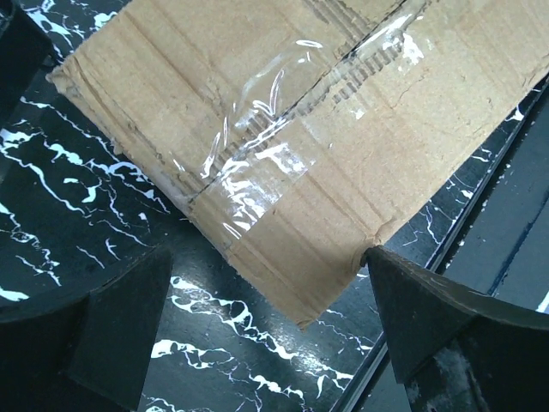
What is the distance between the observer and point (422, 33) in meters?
0.147

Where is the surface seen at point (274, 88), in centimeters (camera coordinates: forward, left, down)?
(13.6, 0.0, -4.9)

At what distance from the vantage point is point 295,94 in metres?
0.138

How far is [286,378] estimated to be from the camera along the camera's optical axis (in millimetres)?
323

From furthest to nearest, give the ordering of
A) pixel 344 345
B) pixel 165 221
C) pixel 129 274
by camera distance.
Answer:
pixel 344 345
pixel 165 221
pixel 129 274

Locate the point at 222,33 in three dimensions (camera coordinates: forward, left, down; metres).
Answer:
(0.134, 0.021, -0.070)

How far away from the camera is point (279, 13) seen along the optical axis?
5.39 inches

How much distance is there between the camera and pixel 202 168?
13.3 cm

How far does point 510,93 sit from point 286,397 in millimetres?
308

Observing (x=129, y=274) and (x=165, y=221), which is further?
(x=165, y=221)

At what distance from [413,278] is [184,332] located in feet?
0.848

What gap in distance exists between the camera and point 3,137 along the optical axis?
0.923 ft

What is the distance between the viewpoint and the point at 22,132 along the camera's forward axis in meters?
0.284

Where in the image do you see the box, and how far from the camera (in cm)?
(300, 146), 13.9 cm

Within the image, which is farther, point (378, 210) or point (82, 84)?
point (378, 210)

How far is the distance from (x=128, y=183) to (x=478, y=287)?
36.8 cm

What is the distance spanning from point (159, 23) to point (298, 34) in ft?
0.182

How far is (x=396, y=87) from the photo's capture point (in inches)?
5.74
